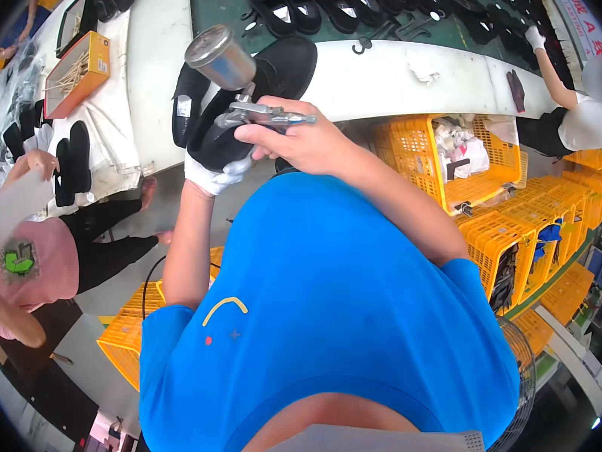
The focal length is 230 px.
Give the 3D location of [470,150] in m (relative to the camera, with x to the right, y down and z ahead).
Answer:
(0.855, -0.380, 0.884)

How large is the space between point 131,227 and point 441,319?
151.5 cm

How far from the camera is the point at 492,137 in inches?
32.03

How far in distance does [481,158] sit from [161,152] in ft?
4.454

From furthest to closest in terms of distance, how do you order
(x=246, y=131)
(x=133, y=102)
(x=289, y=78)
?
(x=133, y=102)
(x=289, y=78)
(x=246, y=131)

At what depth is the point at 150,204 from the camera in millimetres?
1204

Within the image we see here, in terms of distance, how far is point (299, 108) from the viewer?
213 mm

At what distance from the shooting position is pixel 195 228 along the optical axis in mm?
363

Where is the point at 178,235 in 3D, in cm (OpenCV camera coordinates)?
(-21.1, 1.6, 35.7)

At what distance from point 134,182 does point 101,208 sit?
883mm

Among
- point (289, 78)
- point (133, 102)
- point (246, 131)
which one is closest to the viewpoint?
point (246, 131)

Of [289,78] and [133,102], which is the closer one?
[289,78]

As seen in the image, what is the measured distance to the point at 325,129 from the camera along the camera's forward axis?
0.223 metres

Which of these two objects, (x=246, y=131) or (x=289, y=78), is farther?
(x=289, y=78)

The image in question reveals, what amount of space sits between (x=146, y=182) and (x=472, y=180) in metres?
1.867

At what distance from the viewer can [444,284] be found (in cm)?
21.6

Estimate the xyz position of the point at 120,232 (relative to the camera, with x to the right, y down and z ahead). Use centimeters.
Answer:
(-110.9, 4.2, 109.8)

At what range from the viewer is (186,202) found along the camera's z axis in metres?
0.360

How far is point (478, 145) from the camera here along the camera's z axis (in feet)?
2.821

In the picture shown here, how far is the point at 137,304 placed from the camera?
3.887ft

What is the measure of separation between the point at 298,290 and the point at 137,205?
1.389m

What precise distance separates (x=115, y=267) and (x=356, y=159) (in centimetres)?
126.6
